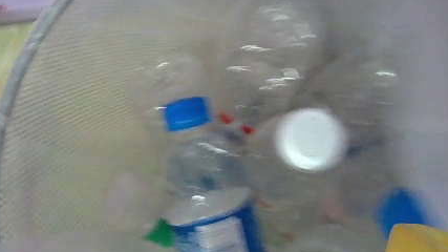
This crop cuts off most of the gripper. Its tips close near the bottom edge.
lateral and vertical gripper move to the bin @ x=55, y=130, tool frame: left 3.3 inches; down 2.6 inches
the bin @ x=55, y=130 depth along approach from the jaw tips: 6.5 inches
